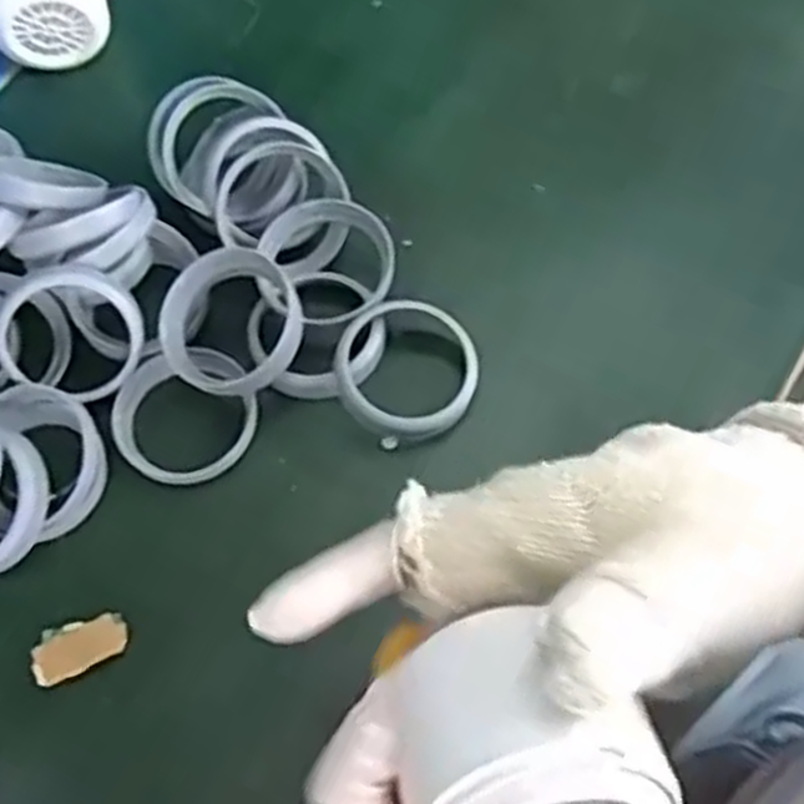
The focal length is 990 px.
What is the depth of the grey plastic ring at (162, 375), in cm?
41.2
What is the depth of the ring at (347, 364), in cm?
40.6
